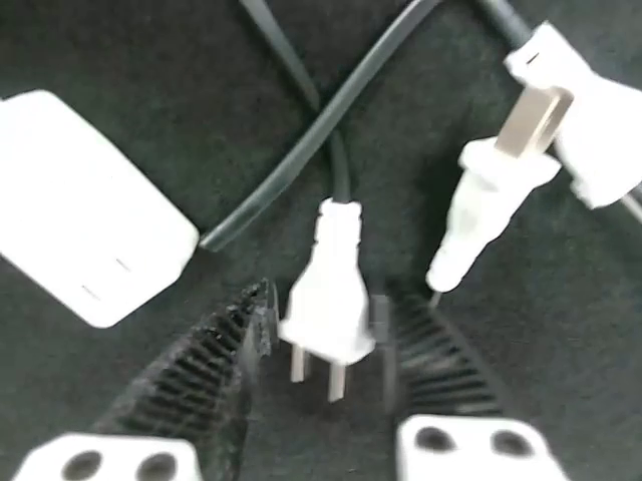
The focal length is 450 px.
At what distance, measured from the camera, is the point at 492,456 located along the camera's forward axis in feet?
0.236

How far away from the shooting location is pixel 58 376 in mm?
141

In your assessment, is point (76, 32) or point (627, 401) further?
point (627, 401)

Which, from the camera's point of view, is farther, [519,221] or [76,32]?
[519,221]

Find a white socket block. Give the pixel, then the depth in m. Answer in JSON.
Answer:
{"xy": [91, 205], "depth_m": 0.096}

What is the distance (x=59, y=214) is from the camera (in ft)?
0.314

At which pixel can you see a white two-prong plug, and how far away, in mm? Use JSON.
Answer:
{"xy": [326, 316], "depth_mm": 119}

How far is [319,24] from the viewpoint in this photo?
9.7 cm

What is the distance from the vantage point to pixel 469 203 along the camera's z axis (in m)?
0.103

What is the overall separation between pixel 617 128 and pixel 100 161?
0.367 ft

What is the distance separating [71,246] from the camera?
99 millimetres

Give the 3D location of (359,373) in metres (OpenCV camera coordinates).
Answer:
(0.014, 0.043, 0.141)

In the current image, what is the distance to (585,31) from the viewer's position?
98mm

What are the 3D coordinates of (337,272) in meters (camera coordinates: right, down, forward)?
(0.006, 0.010, 0.116)

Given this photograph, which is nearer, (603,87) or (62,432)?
(603,87)

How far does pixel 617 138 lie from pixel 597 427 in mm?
106

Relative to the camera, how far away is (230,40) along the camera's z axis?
0.098 metres

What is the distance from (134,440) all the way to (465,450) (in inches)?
2.11

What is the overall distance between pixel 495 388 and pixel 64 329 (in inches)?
4.56
